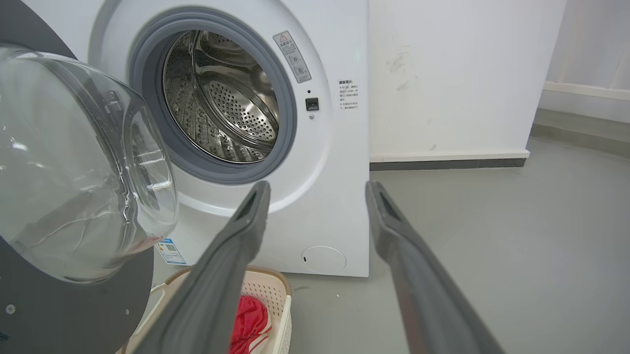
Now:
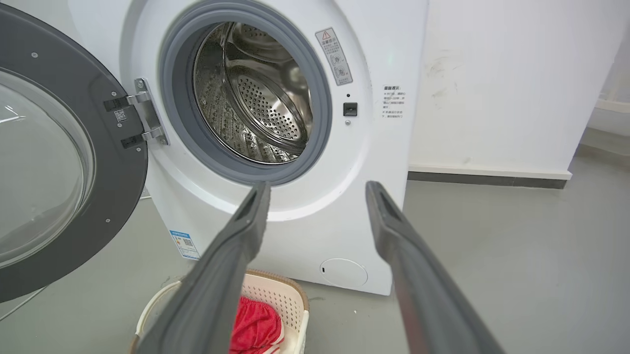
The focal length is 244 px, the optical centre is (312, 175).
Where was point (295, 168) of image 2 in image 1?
[267, 165]
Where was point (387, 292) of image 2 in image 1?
[366, 274]
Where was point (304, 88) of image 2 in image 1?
[272, 89]
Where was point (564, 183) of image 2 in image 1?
[523, 161]
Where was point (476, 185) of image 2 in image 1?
[445, 170]
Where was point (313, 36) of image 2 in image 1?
[271, 39]
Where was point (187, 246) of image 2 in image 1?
[170, 251]
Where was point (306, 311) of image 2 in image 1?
[288, 296]
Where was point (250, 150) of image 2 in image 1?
[226, 153]
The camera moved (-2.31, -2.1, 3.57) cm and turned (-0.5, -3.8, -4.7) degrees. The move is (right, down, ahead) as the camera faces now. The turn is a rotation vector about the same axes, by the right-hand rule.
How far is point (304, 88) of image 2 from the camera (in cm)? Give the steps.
Same point in image 1: (272, 89)
Lens distortion: small
Corrected for the turn = (272, 89) rotated by (0.5, 3.8, 4.7) degrees = (296, 85)
Shift in x = 296 − 304 = -8 px, too small to triangulate
Depth ≈ 78.2 cm
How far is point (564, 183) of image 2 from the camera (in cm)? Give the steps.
Same point in image 1: (523, 161)
Lens distortion: too large to triangulate
Depth ≈ 92.2 cm
